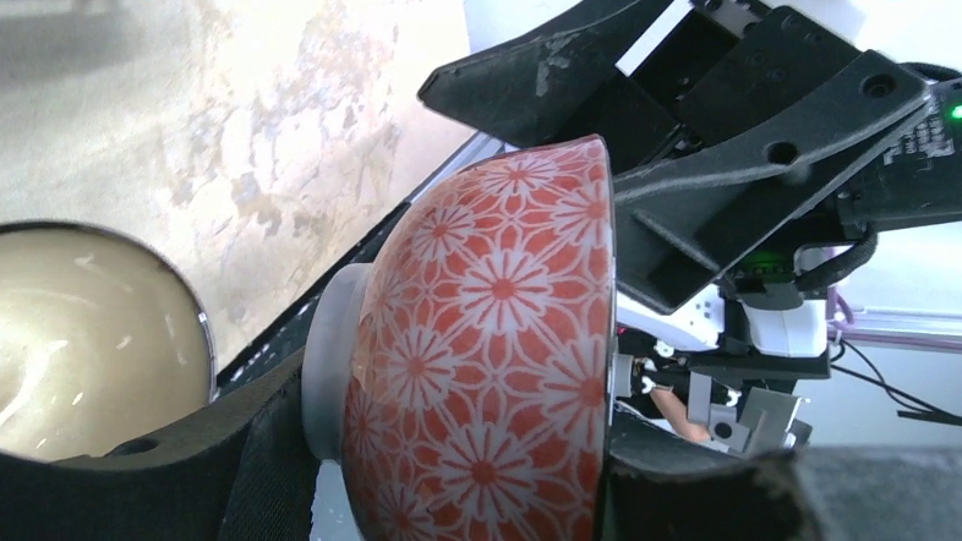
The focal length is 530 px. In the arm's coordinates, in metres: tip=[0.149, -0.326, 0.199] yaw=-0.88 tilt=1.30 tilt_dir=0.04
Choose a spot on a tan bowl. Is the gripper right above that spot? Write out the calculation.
Tan bowl: at (70, 344)
Going straight down, the gripper lands at: (88, 319)
Gap right in the picture ≈ 0.002 m
Gap up in the picture ≈ -0.010 m
Picture right, in the arm's axes = (cos(yaw), sin(yaw)) = (cos(-0.88), sin(-0.88)) = (0.637, -0.771)
Picture up, in the arm's axes = (-sin(yaw), cos(yaw)) = (0.771, 0.637)
Move = gap right × picture right + gap up × picture up = 0.002 × (0.637, -0.771) + (-0.010) × (0.771, 0.637) = (-0.006, -0.008) m
New position = tip + move = (0.149, -0.326) + (-0.006, -0.008) = (0.143, -0.334) m
Distance to move = √((-0.006)² + (-0.008)²) = 0.010 m
Lined up (within 0.02 m)? 0.010 < 0.02, so yes
